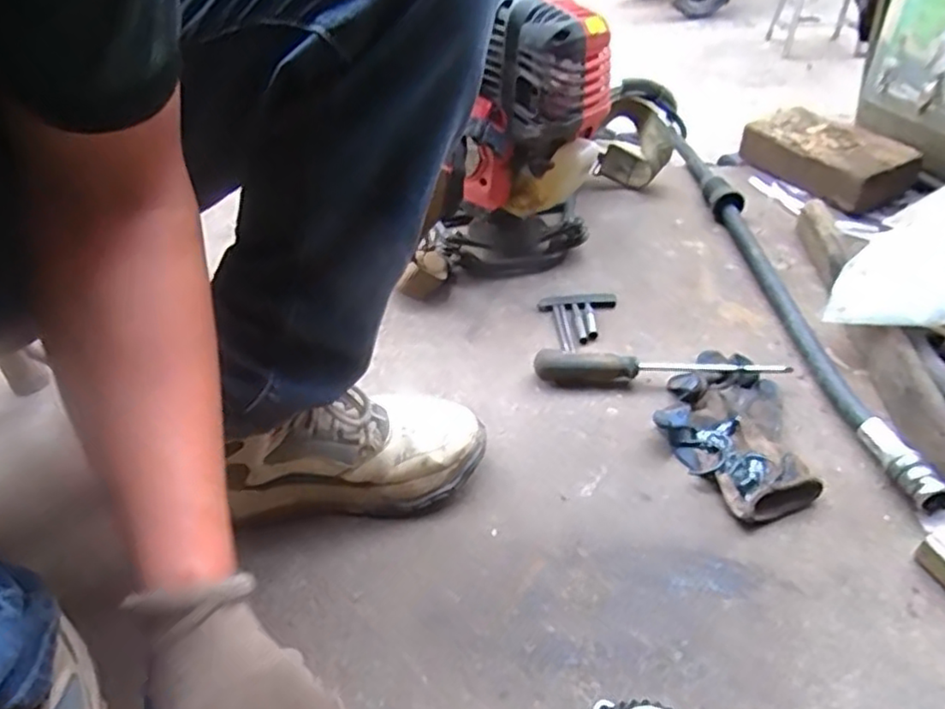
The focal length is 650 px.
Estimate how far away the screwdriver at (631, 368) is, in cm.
66.9
